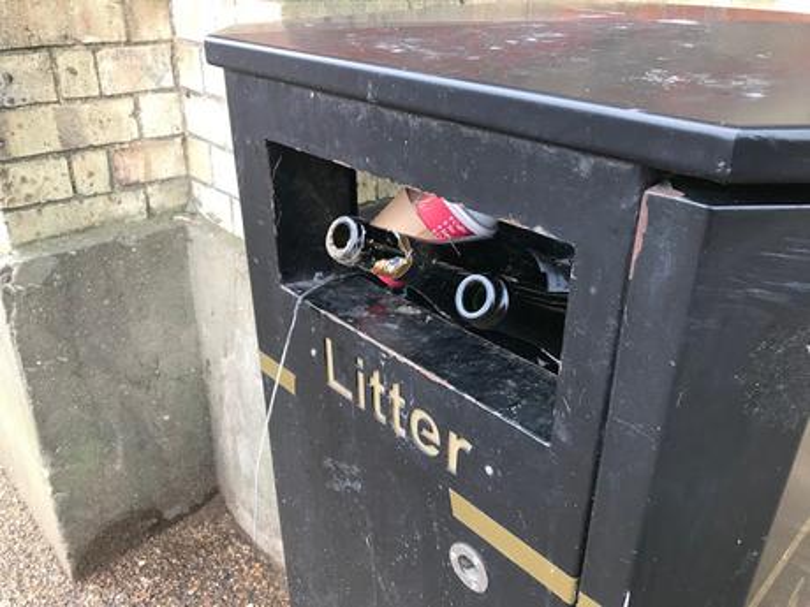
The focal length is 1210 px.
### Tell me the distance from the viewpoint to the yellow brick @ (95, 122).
2.64 m

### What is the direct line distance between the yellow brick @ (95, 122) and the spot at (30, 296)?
0.41 m

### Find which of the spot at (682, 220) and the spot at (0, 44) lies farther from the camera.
the spot at (0, 44)

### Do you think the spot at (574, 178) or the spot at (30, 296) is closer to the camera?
the spot at (574, 178)

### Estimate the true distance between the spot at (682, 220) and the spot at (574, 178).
0.14 m

